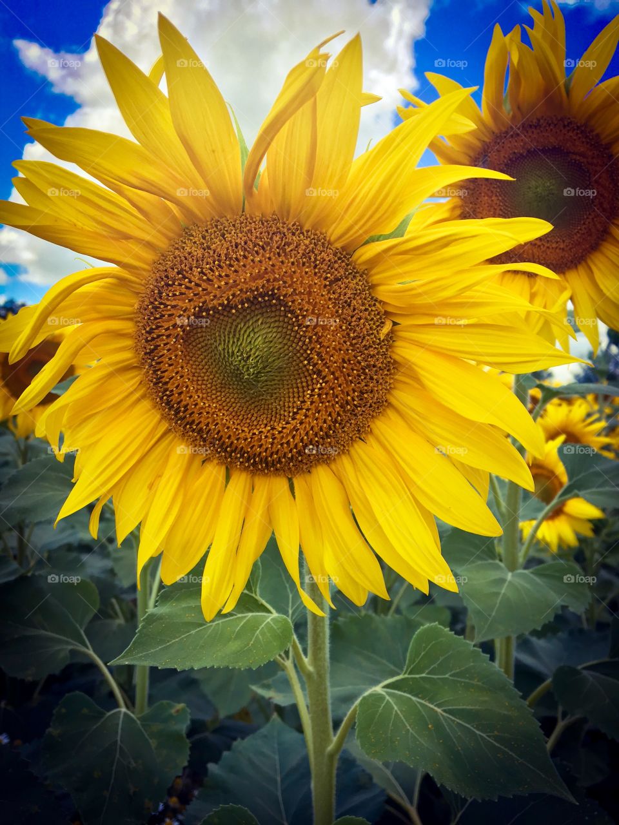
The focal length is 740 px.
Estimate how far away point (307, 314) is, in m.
0.384
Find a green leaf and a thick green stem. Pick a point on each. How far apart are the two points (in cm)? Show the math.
Green leaf: pixel (457, 722), depth ~ 38.2 cm
Thick green stem: pixel (512, 539), depth ~ 54.1 cm
Difference in the image plane ~ 9.8 cm
Depth difference = 54.1 - 38.2 = 15.9 cm
Distance = sqrt(difference in the image plane**2 + depth difference**2) = sqrt(9.8**2 + 15.9**2) = 18.7 cm
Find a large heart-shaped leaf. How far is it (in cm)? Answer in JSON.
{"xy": [203, 637], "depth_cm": 37.7}
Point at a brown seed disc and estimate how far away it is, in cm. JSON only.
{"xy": [262, 345], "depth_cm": 40.2}
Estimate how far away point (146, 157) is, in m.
0.348
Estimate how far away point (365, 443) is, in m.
0.407
